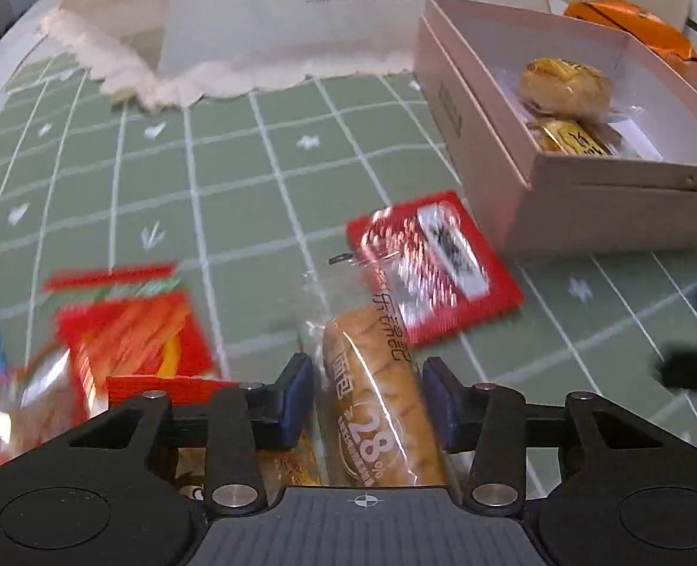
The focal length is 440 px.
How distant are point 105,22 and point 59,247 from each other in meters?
0.37

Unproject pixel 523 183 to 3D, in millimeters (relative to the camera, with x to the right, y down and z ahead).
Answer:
(76, -43, 179)

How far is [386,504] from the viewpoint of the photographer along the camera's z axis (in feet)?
0.20

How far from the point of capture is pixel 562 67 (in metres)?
0.26

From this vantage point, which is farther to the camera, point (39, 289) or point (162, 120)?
point (162, 120)

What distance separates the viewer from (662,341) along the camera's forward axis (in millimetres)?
189

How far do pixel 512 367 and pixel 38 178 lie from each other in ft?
1.01

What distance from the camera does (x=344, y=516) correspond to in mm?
59

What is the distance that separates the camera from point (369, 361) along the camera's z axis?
13.6 centimetres

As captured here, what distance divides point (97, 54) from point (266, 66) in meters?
0.20

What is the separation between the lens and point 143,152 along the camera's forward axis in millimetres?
256

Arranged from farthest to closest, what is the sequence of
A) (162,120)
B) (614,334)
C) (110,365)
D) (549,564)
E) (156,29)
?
(156,29) → (162,120) → (614,334) → (110,365) → (549,564)

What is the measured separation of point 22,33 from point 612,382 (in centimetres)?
78.8

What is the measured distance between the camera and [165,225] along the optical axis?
0.721 ft

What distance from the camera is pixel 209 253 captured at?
210mm

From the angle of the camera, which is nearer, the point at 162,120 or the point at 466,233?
the point at 466,233

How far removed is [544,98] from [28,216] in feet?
1.16

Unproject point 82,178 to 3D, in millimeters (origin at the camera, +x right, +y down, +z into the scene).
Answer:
(-171, -65, 240)

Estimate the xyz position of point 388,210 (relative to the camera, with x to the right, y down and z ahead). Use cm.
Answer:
(2.0, -3.7, 22.0)

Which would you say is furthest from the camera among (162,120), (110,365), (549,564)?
(162,120)

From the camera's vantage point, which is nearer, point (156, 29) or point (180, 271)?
point (180, 271)

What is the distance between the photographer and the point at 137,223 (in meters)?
0.22

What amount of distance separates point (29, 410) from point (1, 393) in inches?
0.84
